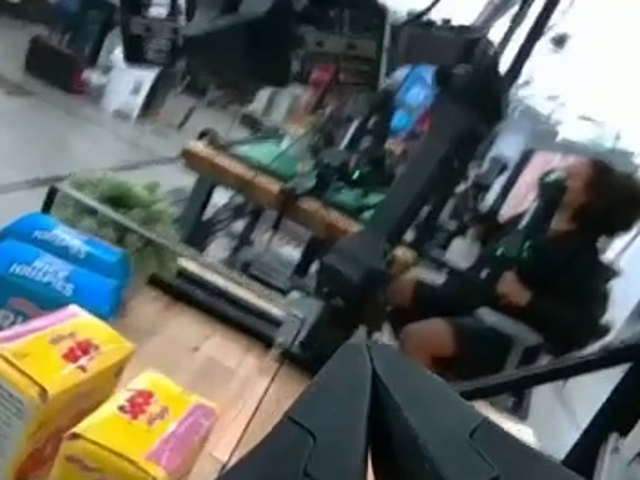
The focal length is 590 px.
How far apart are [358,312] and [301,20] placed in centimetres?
43.4

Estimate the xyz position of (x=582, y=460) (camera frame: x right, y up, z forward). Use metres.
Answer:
(0.336, -0.283, 0.734)

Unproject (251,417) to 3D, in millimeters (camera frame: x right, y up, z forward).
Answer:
(-71, -184, 597)

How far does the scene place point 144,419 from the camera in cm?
25.2

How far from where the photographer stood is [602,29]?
424.9 cm

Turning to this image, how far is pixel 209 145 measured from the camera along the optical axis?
1980 mm

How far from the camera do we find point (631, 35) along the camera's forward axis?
165.67 inches

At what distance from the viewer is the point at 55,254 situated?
350 millimetres

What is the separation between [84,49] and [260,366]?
5379 mm

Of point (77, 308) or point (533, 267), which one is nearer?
point (77, 308)

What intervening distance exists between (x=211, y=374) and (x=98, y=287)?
321mm

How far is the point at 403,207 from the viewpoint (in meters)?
0.729

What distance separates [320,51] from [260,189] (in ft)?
4.791

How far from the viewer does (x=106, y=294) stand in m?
0.342

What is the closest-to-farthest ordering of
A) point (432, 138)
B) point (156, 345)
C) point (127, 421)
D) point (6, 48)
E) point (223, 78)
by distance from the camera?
point (127, 421) → point (223, 78) → point (156, 345) → point (432, 138) → point (6, 48)

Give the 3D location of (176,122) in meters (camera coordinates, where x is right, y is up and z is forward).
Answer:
(-1.420, 1.161, 5.877)

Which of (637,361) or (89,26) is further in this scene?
(89,26)

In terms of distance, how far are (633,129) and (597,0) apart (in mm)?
961

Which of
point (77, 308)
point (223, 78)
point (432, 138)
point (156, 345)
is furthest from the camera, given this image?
point (432, 138)

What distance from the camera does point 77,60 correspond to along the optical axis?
5.323 m

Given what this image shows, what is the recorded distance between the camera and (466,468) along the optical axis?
6.1 centimetres

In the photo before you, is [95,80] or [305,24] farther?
[95,80]

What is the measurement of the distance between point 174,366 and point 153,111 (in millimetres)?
5484
